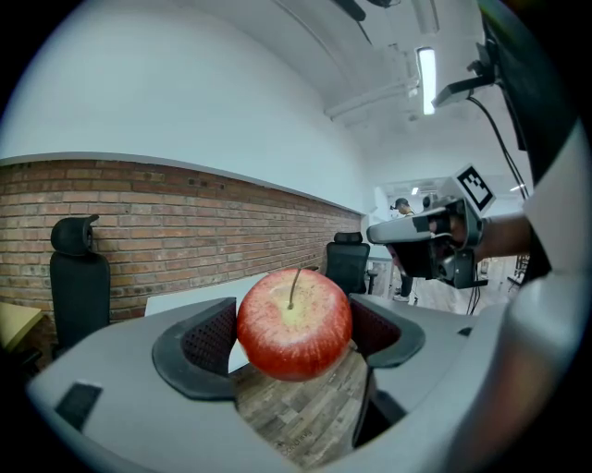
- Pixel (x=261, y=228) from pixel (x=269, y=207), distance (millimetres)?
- 193 millimetres
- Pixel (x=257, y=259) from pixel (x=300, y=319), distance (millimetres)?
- 998 millimetres
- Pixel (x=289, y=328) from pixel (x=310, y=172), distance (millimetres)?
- 1420 millimetres
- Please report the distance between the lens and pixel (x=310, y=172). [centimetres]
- 131 centimetres
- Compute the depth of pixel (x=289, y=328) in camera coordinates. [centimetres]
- 7 centimetres
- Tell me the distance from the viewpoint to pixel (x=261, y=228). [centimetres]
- 105 centimetres
